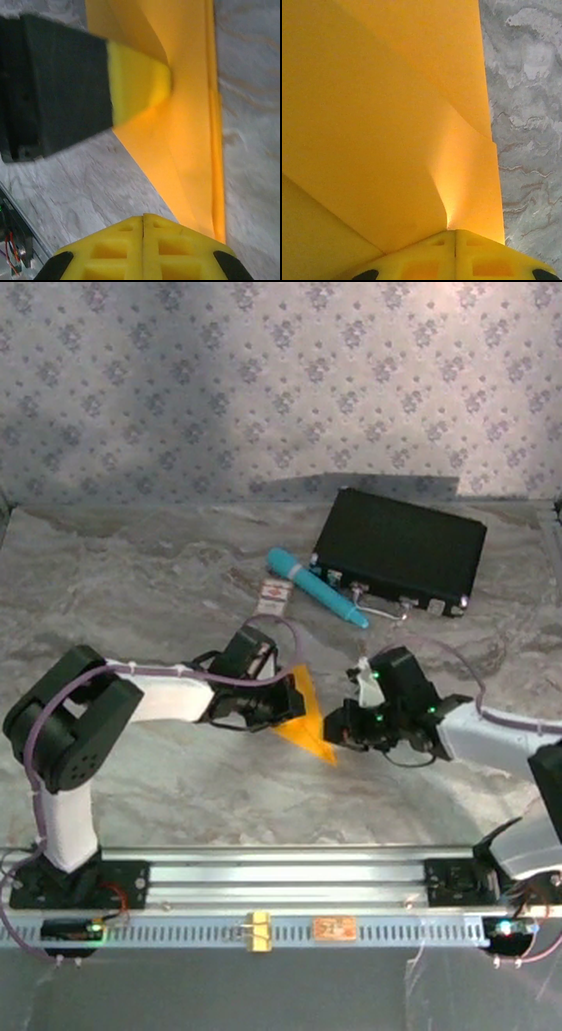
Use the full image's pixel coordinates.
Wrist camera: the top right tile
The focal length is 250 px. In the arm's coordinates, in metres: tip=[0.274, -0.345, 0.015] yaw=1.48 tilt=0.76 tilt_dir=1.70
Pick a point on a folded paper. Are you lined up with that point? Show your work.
Folded paper: pixel (371, 114)
Spot straight below the gripper: (451, 242)
Offset right in the image ≈ -0.027 m
Offset up in the image ≈ 0.052 m
Image right, in the arm's axes = (cos(yaw), sin(yaw)) = (cos(1.48), sin(1.48)) = (0.091, 0.996)
Image up, in the arm's axes = (-sin(yaw), cos(yaw)) = (-0.996, 0.091)
Move = offset right · image right + offset up · image up = -0.027 · (0.091, 0.996) + 0.052 · (-0.996, 0.091) = (-0.054, -0.022) m
Target = tip + move = (0.274, -0.345) + (-0.054, -0.022) = (0.220, -0.367) m
Distance to move = √((-0.054)² + (-0.022)²) = 0.058 m
Lined up (within 0.02 m)? 0.058 ≥ 0.02, so no
